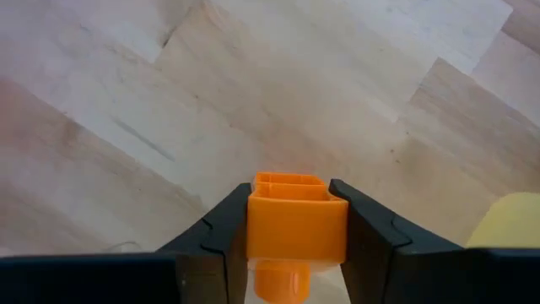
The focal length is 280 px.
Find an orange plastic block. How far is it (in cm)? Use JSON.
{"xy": [294, 227], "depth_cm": 8.1}
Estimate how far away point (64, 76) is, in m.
0.14
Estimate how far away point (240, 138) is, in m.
0.14
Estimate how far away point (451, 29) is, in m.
0.14
